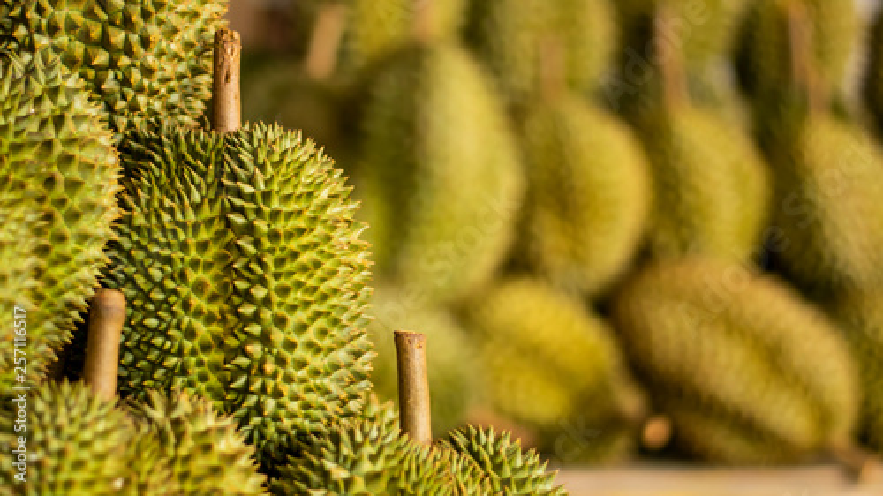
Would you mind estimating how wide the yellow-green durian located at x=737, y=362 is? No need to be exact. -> ~0.2 metres
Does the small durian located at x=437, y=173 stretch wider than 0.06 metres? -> yes
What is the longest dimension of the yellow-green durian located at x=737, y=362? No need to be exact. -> ~0.3 metres
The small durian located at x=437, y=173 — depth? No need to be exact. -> ~1.3 metres
